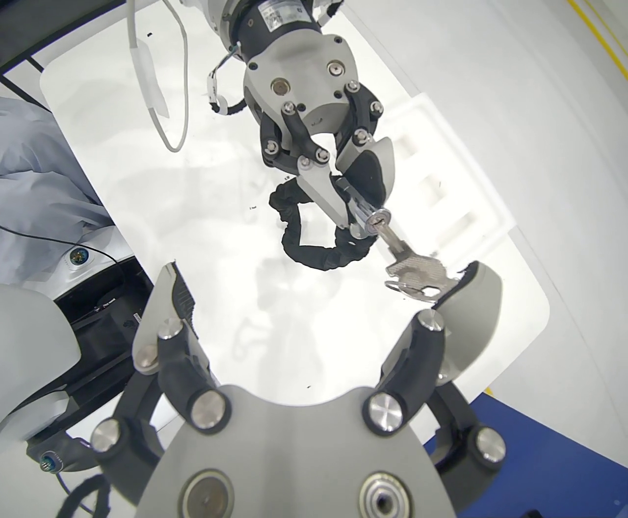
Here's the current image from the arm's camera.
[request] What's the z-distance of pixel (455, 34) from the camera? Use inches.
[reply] 48.4 in
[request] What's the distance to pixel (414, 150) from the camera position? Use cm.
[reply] 42.1 cm
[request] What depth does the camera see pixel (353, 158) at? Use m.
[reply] 0.161 m
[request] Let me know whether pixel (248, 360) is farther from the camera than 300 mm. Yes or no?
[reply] Yes
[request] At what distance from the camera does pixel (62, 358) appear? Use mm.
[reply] 327 mm
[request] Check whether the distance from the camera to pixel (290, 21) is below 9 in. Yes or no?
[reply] Yes
